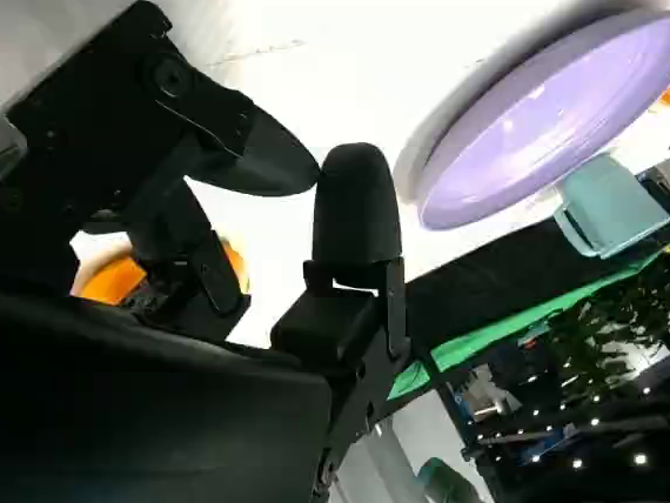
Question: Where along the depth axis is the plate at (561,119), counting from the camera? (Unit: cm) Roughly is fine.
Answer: 34 centimeters

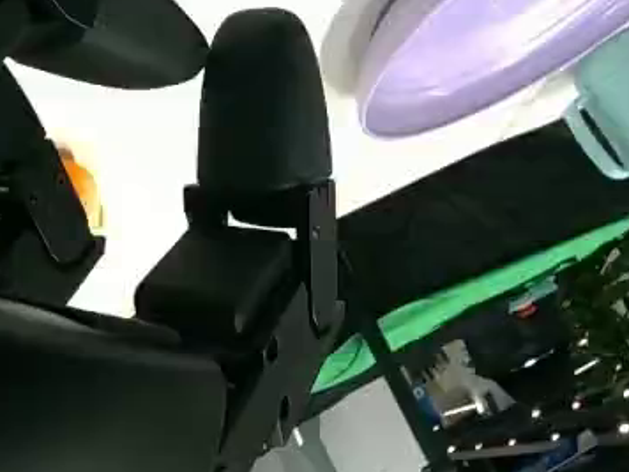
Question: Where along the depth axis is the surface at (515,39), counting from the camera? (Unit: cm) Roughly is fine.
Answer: 38 centimeters

